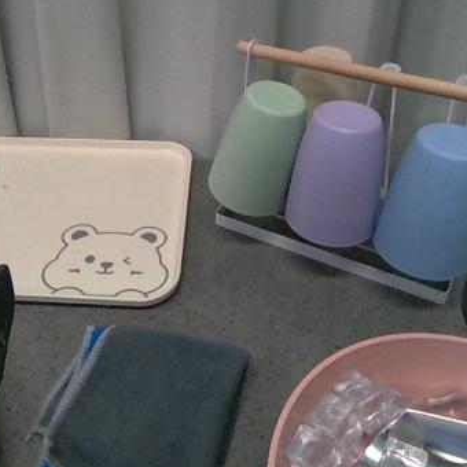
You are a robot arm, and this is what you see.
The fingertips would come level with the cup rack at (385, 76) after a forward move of thirty-nine centimetres.
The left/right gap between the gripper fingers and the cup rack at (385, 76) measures seventeen centimetres to the right.
